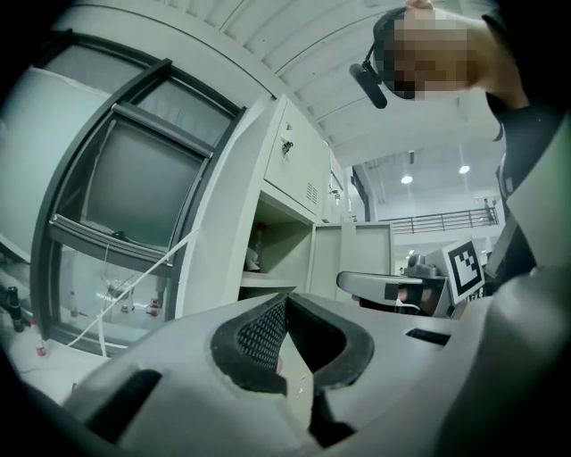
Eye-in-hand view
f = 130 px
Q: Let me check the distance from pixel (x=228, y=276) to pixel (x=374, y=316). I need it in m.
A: 0.237 m
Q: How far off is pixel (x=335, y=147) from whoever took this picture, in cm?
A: 177.8 cm
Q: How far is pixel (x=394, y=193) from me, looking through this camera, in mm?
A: 4718 mm
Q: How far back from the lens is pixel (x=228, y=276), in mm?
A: 234 mm
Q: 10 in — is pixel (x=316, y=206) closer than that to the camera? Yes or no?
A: No
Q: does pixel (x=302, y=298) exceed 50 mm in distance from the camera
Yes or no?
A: Yes
